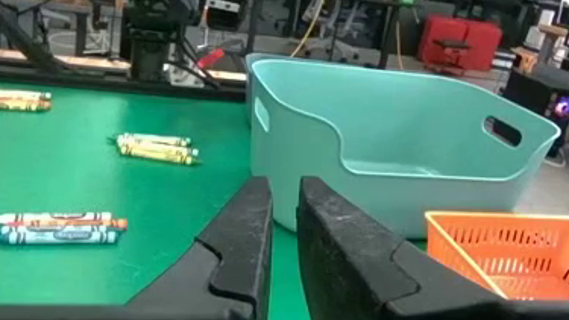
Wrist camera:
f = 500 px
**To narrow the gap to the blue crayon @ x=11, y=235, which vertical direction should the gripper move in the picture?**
Down

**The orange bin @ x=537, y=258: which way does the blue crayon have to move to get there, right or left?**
Right

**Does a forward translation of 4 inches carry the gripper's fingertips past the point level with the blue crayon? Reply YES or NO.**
NO

